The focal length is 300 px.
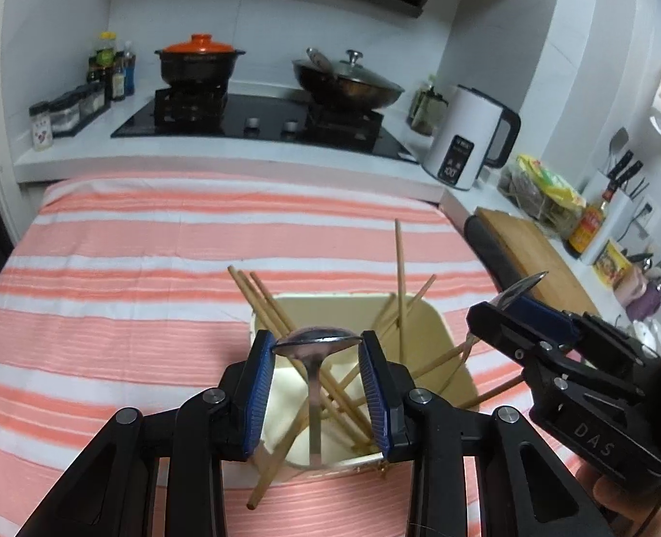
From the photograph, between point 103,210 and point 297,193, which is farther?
point 297,193

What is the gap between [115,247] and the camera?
35.4 cm

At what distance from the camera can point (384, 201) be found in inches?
24.55

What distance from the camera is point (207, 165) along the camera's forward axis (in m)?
0.504

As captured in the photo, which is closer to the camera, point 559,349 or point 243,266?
point 559,349

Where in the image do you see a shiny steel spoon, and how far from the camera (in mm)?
(317, 347), 109 mm

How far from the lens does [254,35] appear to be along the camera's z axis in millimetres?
764

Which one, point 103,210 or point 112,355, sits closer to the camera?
point 112,355

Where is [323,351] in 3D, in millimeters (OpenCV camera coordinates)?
(-2, 32, 110)

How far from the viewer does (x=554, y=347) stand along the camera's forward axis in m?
0.100

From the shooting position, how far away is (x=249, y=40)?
2.536 feet

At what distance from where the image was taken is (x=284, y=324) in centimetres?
21.7

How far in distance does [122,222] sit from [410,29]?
44.57 inches

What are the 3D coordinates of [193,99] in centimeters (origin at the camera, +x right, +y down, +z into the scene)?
(-35.1, -44.2, 62.8)

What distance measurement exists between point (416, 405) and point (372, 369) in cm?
2.5

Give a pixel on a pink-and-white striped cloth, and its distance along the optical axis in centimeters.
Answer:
(124, 282), 32.2 centimeters

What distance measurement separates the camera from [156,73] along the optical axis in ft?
2.472

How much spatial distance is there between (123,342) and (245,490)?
0.674 feet

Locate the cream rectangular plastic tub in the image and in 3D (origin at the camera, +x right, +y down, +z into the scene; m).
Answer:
(433, 321), at (0.092, 0.047, 0.251)

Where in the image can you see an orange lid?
(200, 46)

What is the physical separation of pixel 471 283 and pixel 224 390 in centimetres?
49.8
